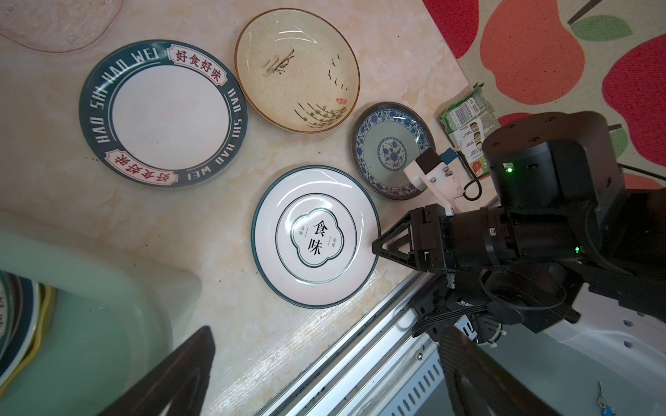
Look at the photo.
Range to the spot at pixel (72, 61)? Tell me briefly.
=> Around 0.284 m.
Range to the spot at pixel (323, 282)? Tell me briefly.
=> Around 0.321 m.
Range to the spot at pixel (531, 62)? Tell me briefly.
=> Around 0.419 m.
